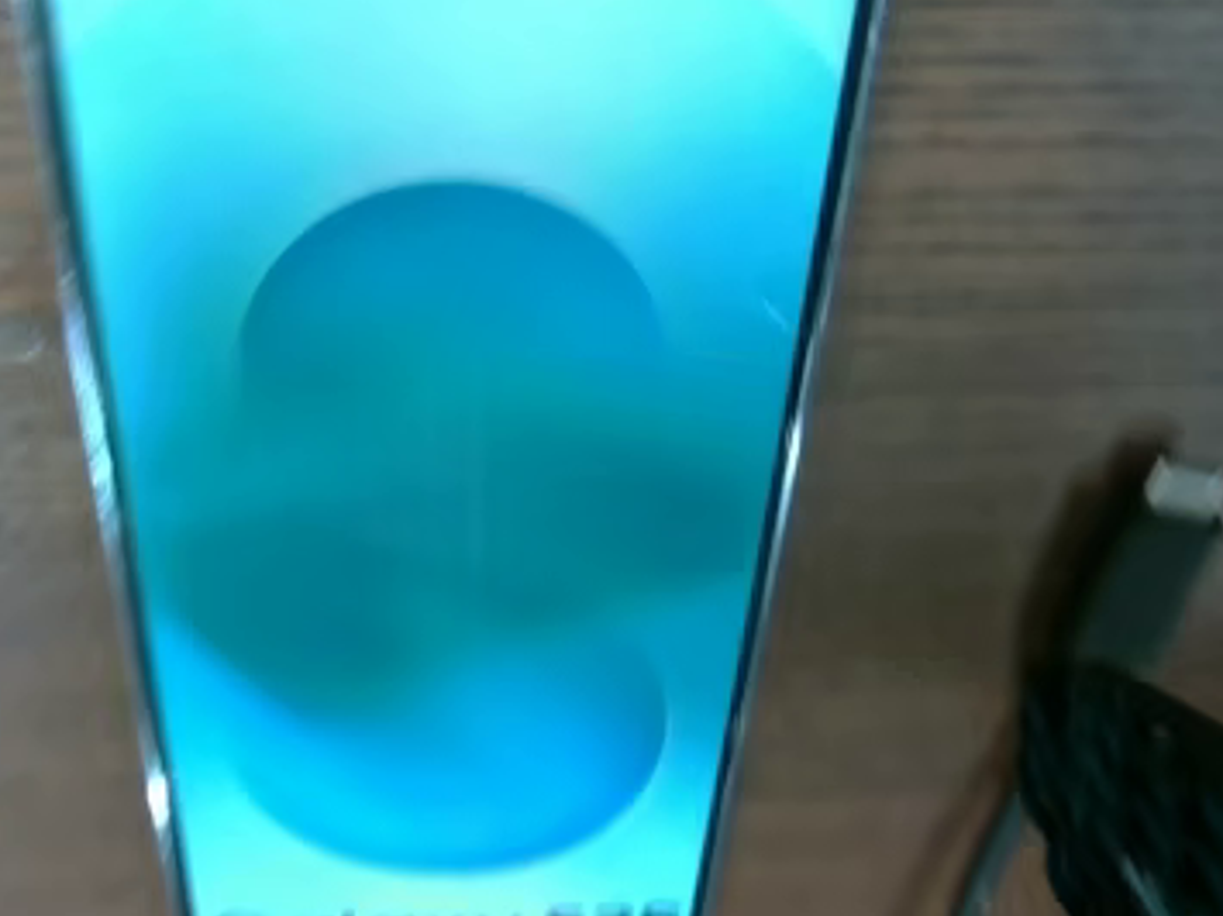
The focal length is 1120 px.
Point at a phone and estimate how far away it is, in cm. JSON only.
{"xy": [449, 101], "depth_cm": 9.6}
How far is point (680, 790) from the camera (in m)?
0.141
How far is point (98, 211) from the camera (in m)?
0.100
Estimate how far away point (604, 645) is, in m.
0.128
